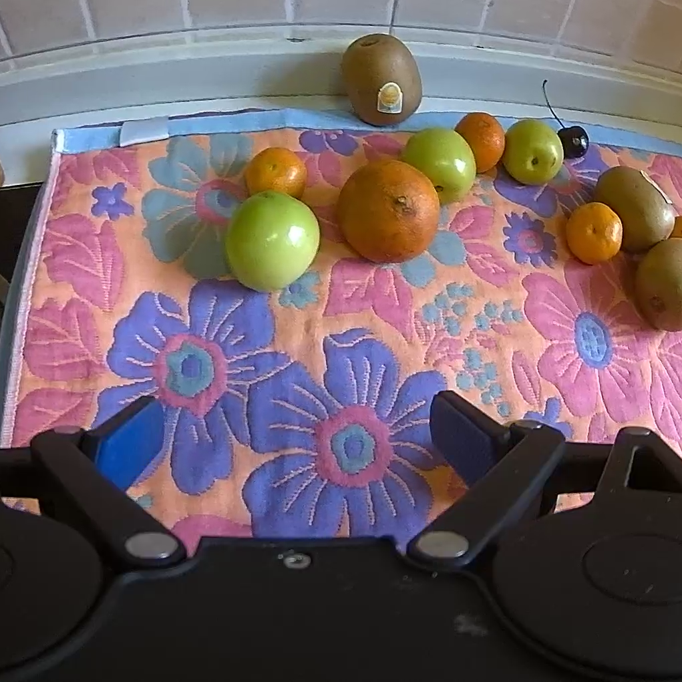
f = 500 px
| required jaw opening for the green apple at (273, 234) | 49 mm |
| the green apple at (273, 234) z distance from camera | 256 mm |
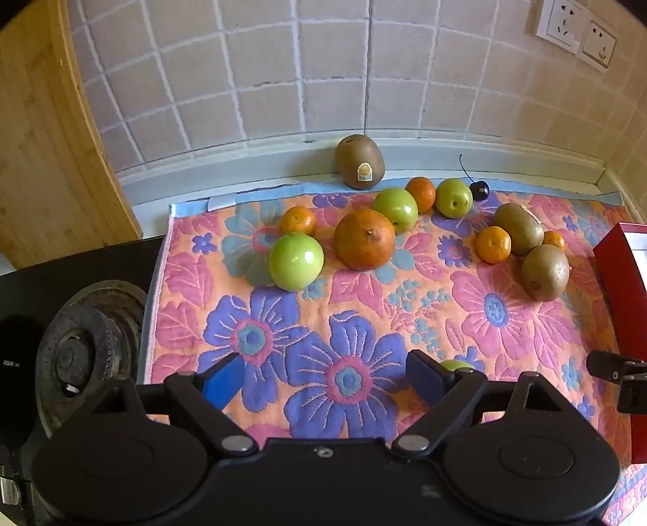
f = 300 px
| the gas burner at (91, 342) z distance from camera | 227 mm |
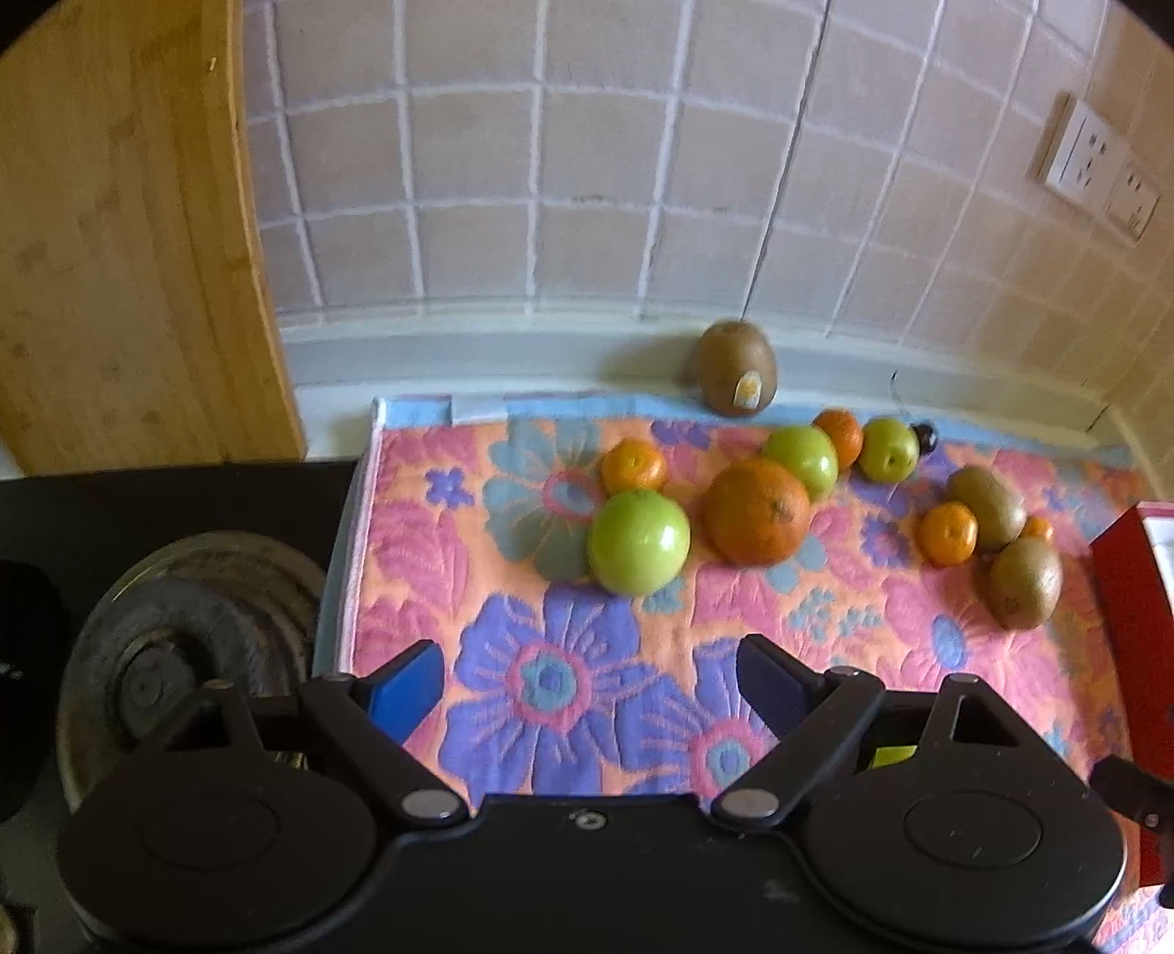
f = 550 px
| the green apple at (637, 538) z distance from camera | 259 mm |
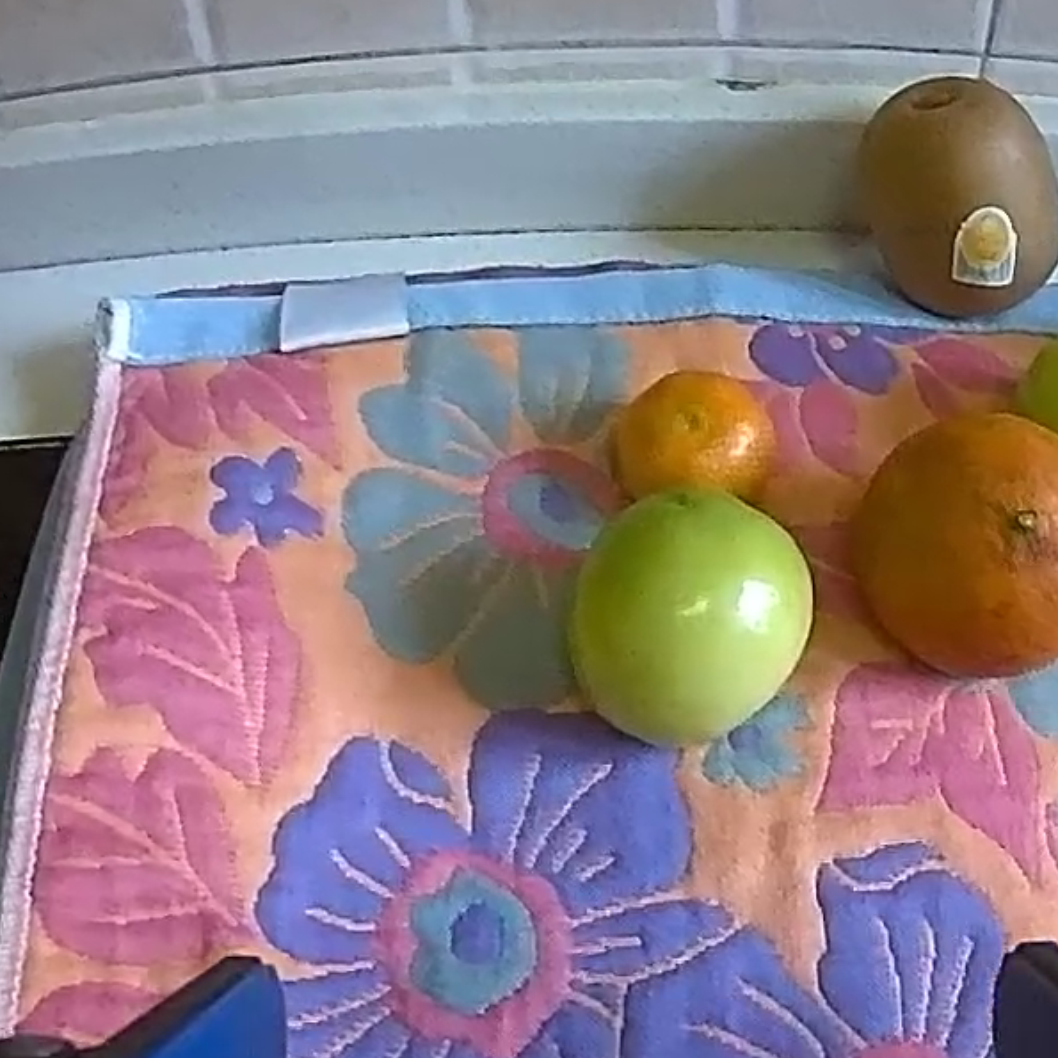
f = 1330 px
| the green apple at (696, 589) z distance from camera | 267 mm |
